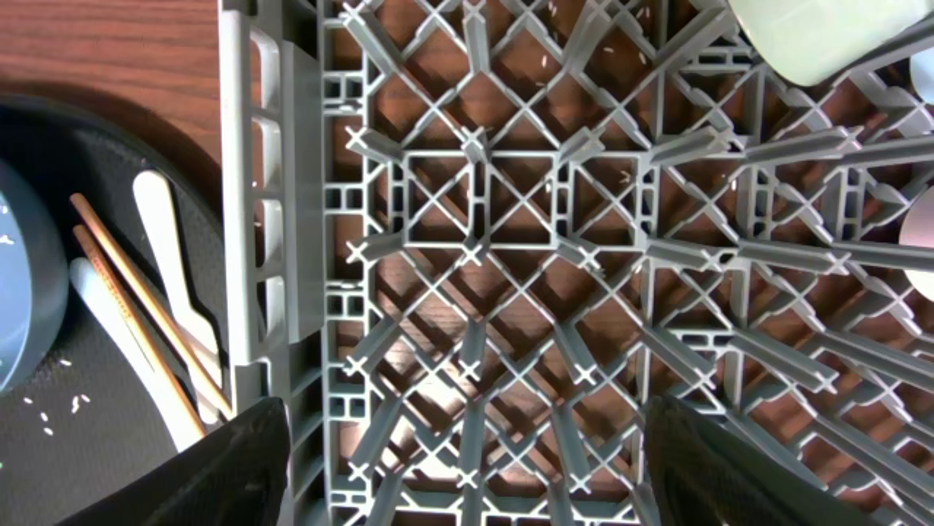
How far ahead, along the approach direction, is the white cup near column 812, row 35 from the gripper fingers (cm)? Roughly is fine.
13

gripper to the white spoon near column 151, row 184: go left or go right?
left

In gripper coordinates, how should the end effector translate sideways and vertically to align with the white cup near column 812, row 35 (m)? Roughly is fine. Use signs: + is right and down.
[0.13, -0.08]

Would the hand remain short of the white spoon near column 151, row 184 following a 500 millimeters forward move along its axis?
no

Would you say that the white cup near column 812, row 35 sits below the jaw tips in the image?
no

